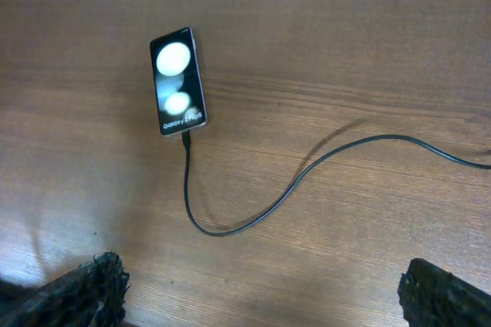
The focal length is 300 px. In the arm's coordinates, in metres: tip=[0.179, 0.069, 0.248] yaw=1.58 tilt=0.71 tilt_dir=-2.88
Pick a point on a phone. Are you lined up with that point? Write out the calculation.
Phone: pixel (175, 63)
Going straight down, the gripper lands at: (315, 248)
Gap right in the picture ≈ -0.198 m
Gap up in the picture ≈ 0.264 m
Picture right, in the arm's axes = (cos(yaw), sin(yaw)) = (cos(1.58), sin(1.58)) = (-0.009, 1.000)
Picture up, in the arm's axes = (-sin(yaw), cos(yaw)) = (-1.000, -0.009)
Move = gap right · picture right + gap up · picture up = -0.198 · (-0.009, 1.000) + 0.264 · (-1.000, -0.009) = (-0.262, -0.200) m
New position = tip + move = (0.179, 0.069) + (-0.262, -0.200) = (-0.083, -0.131) m
Length of the move = √((-0.262)² + (-0.200)²) = 0.330 m
Lined up (within 0.02 m)? 0.330 ≥ 0.02, so no
